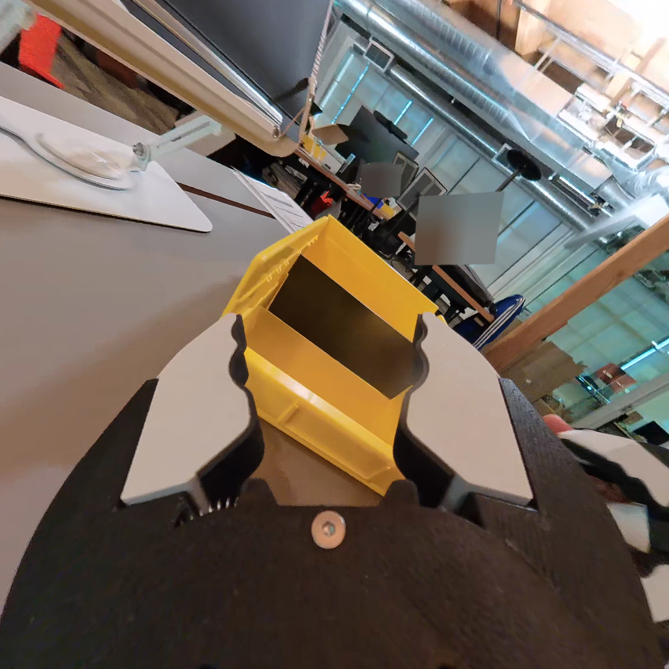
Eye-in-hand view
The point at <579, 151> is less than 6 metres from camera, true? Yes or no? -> Yes.
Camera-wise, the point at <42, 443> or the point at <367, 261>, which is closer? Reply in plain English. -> It looks like the point at <42, 443> is nearer.
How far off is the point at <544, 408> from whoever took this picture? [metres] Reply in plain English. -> Approximately 3.8 metres.
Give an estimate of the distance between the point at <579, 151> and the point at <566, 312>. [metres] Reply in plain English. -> I get 3.3 metres.
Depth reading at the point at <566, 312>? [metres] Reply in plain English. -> Depth: 2.4 metres.
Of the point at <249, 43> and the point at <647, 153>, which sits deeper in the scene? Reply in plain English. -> That would be the point at <647, 153>.
